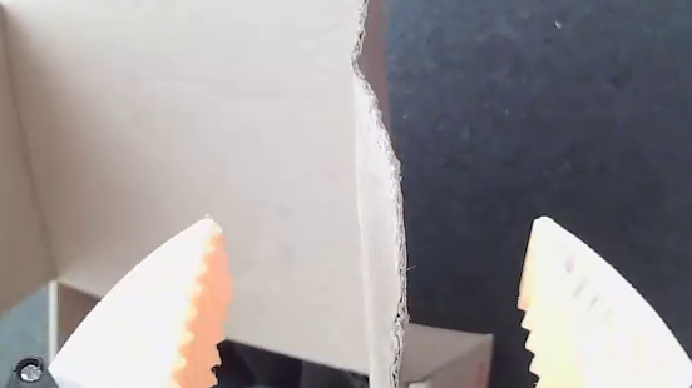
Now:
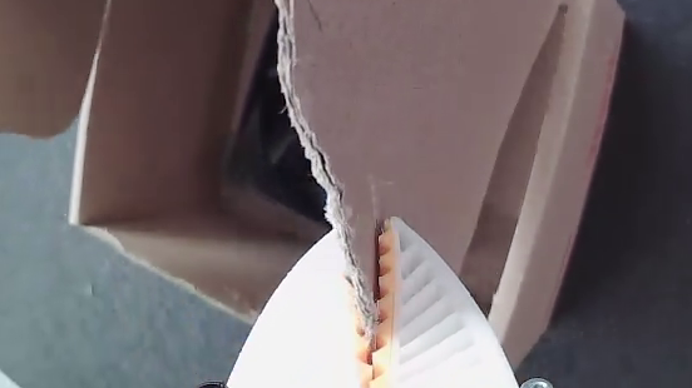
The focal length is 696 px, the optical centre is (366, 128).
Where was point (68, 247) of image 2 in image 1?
out of view
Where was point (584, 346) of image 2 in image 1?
out of view
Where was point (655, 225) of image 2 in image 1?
out of view
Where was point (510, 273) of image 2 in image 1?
out of view
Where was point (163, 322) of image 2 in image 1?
out of view
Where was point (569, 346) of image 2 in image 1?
out of view
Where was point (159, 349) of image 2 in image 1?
out of view
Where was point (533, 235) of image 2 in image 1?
out of view
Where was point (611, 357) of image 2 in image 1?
out of view
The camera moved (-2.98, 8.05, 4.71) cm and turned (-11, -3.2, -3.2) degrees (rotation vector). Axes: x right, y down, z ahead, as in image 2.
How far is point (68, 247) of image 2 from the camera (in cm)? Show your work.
In image 1: out of view, so can't triangulate
Depth ≈ 39.1 cm
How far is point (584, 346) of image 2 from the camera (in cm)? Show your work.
In image 1: out of view, so can't triangulate
Depth ≈ 24.8 cm
